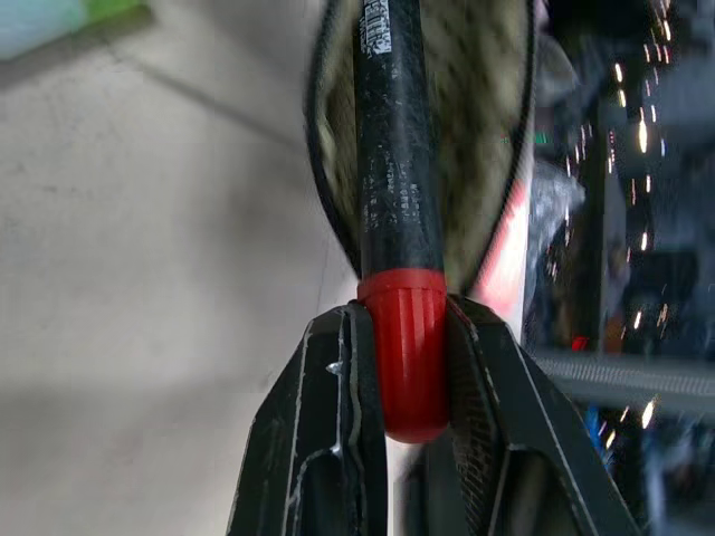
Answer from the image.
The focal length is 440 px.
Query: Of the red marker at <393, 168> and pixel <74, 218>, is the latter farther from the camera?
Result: Yes.
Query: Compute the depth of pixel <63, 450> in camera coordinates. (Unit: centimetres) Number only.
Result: 13.6
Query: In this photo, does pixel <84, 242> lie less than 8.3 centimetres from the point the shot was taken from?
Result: No.
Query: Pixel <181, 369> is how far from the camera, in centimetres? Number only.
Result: 17.3
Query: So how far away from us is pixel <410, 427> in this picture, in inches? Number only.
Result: 3.2
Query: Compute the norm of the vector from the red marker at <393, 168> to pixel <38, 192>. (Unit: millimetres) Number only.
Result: 110
